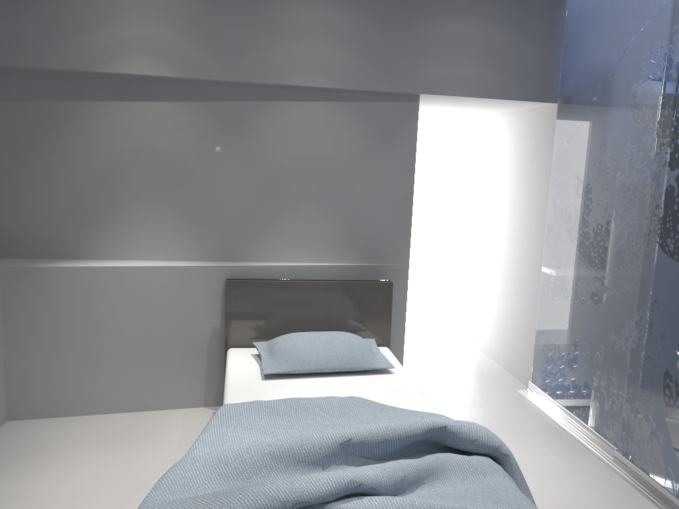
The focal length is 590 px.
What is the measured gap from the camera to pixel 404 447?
2222mm

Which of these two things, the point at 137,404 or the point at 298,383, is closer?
the point at 298,383

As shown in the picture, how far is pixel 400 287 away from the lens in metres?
3.92

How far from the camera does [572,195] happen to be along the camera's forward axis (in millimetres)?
3687

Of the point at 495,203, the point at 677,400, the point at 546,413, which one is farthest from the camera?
the point at 495,203

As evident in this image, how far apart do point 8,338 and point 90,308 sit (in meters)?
0.46

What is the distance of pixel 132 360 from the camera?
11.5ft

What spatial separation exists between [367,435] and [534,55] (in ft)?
9.27

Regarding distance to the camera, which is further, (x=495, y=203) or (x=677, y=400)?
(x=495, y=203)

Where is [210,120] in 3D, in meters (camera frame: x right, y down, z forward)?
(-0.78, -0.81, 3.56)

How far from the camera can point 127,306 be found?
3.46 m

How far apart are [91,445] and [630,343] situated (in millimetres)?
2902

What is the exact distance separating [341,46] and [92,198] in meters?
1.76

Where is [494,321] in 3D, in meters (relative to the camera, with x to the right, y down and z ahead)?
(1.27, 0.55, 4.84)

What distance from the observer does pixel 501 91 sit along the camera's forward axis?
12.5ft

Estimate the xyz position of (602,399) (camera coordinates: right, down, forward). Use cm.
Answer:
(150, 83, 335)

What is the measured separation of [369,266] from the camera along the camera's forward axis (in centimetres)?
383

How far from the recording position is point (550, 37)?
3.82 m

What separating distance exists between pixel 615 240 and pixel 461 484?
6.14ft

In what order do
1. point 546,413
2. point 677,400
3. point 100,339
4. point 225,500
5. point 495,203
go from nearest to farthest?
point 225,500
point 677,400
point 100,339
point 546,413
point 495,203

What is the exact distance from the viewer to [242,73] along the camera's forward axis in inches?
137

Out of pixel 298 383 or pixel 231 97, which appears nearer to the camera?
pixel 298 383

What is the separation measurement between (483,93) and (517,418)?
6.84 ft
